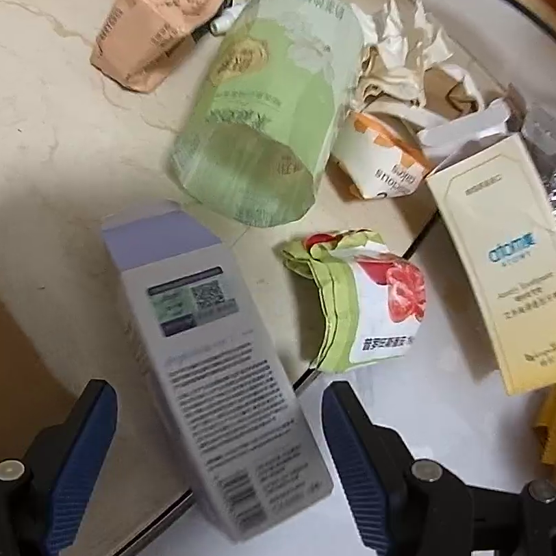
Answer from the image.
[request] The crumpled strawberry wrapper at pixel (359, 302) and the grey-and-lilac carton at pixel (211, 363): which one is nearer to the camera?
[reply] the grey-and-lilac carton
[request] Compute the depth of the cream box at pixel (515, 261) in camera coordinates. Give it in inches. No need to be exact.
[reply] 6 inches
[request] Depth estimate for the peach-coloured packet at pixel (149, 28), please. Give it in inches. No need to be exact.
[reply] 6 inches
